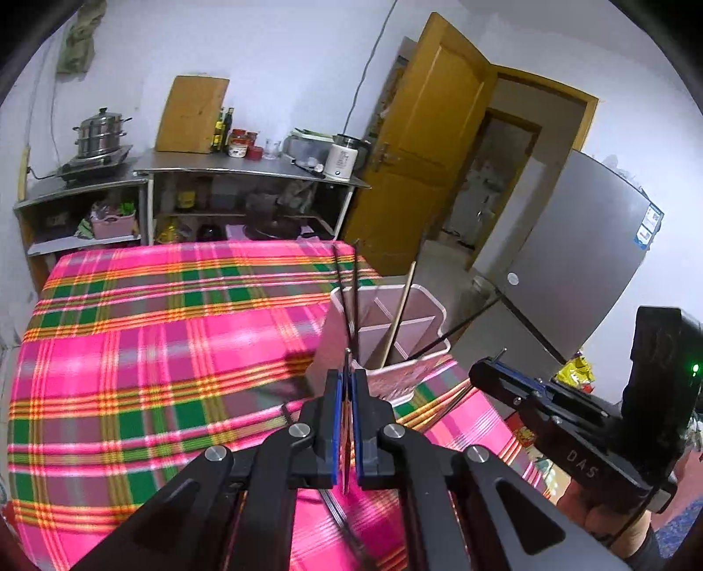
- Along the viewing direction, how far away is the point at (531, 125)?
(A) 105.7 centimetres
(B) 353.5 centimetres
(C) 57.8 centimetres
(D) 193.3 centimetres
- (D) 193.3 centimetres
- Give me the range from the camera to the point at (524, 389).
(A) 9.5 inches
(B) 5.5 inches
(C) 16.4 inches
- (B) 5.5 inches
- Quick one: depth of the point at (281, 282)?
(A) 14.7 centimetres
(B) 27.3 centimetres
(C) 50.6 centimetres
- (C) 50.6 centimetres
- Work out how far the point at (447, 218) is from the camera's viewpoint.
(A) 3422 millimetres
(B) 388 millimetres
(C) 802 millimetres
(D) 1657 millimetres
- (A) 3422 millimetres
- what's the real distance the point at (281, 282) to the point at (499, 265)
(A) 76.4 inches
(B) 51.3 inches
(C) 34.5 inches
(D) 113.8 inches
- (D) 113.8 inches
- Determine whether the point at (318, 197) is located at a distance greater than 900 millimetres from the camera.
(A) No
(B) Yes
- (B) Yes
